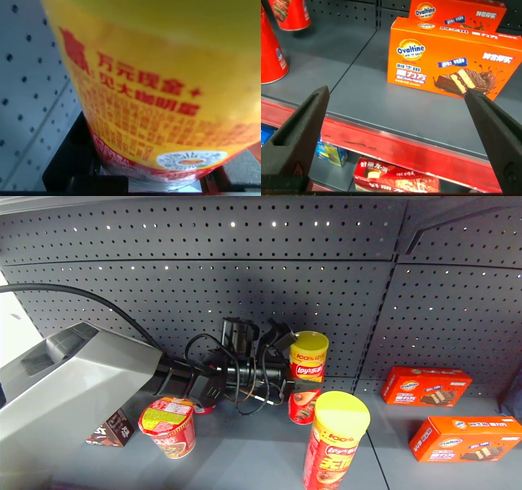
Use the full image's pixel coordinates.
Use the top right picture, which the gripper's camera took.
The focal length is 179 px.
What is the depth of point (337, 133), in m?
0.26
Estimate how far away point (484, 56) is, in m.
0.23
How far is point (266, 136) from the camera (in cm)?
54.0
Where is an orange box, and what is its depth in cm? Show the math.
Position in the image: (458, 57)
Endpoints: (389, 51), (514, 70)
Span in the image = sqrt((514 - 389)**2 + (70 - 51)**2) = 126 px
Actual span ~ 17.2 cm
Depth = focal length * actual span / span in the image = 179 * 17.2 / 126 = 24.4 cm
